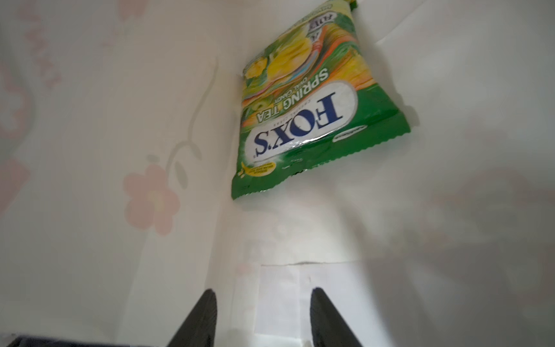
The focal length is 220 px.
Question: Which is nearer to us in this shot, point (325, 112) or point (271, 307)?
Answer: Point (271, 307) is in front.

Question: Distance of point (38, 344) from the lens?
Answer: Its depth is about 22.8 cm.

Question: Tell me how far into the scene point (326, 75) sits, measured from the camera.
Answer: Approximately 16.9 cm.

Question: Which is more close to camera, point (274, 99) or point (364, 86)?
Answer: Point (364, 86) is nearer the lens.

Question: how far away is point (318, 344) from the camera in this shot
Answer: It's roughly 8.3 cm from the lens.

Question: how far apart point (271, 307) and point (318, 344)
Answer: Best guess: 5.4 cm.

